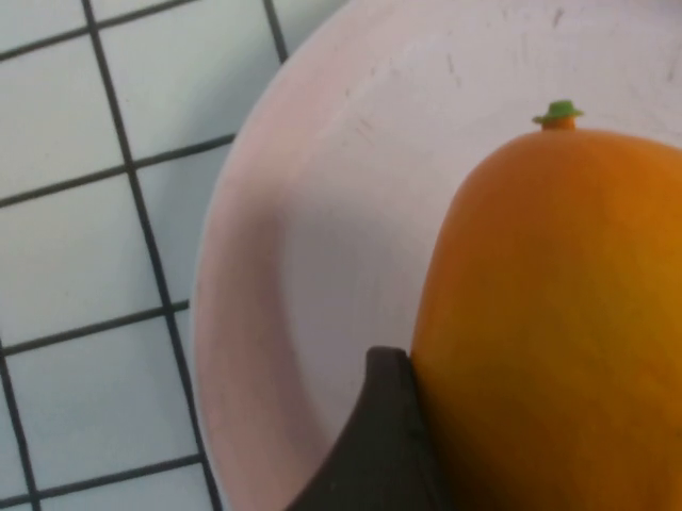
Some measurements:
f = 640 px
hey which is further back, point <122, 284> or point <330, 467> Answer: Point <122, 284>.
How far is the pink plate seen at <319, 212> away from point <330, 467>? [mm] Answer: 106 mm.
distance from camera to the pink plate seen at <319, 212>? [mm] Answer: 177 mm.
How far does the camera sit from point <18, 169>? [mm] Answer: 192 mm.
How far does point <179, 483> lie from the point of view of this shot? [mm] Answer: 181 mm.
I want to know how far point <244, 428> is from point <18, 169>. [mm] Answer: 103 mm.
